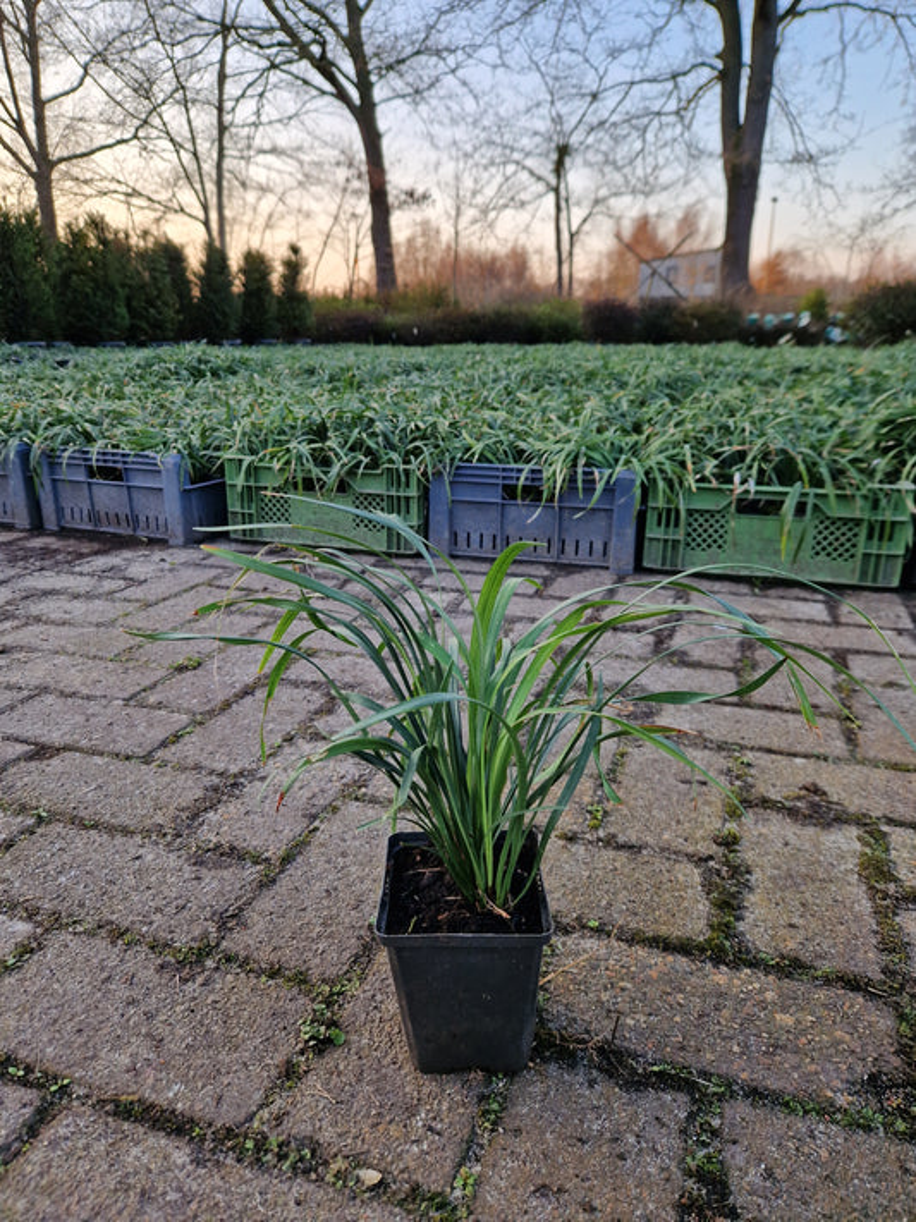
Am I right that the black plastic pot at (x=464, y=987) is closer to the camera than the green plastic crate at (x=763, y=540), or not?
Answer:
yes
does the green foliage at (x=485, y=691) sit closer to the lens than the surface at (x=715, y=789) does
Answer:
yes
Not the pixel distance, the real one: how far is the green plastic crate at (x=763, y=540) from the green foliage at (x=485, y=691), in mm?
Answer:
They're about 928 mm apart.
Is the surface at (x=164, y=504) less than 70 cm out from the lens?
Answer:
no
